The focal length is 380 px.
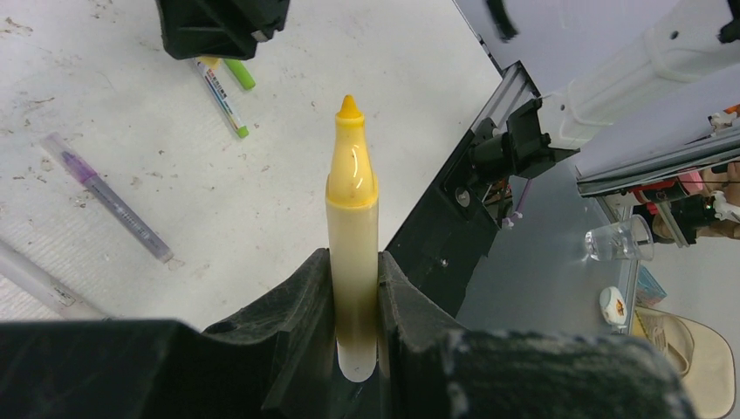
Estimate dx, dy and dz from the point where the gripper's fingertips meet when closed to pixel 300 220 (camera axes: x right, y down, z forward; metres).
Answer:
(-0.063, -0.011, 0.235)

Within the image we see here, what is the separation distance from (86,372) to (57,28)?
1.227ft

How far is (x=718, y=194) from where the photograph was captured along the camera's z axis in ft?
3.993

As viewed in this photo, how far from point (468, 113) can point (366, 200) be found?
0.566m

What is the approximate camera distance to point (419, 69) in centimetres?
56.0

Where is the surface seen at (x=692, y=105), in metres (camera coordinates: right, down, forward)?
(0.564, -0.189, 0.649)

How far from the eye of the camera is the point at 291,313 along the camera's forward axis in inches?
3.24

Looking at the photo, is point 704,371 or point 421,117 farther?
point 704,371

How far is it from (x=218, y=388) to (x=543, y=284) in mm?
685

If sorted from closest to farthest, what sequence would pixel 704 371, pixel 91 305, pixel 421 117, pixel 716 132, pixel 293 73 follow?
1. pixel 91 305
2. pixel 293 73
3. pixel 421 117
4. pixel 716 132
5. pixel 704 371

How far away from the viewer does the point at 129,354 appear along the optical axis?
33 mm

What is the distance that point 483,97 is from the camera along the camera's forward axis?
0.656m

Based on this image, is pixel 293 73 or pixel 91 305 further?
pixel 293 73

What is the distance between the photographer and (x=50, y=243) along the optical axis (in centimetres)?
26.0

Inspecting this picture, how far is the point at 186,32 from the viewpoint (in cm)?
24.6

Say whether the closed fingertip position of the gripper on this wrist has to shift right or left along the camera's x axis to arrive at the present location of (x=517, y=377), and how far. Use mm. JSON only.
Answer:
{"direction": "right", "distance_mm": 18}

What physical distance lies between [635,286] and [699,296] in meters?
2.050

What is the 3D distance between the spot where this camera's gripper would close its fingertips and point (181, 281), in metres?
0.217

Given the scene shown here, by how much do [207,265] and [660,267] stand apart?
10.291 ft

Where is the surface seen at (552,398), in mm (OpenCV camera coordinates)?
(15, 15, 30)

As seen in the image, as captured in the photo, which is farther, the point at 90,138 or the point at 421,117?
the point at 421,117

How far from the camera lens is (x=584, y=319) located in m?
0.694

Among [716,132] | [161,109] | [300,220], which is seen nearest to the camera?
[161,109]

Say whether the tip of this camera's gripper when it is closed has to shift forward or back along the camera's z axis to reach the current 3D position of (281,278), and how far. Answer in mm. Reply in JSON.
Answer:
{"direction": "forward", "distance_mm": 208}

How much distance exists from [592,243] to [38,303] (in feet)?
2.804

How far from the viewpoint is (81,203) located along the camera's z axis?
27.6cm

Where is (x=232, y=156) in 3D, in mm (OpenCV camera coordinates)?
(-127, -54, 355)
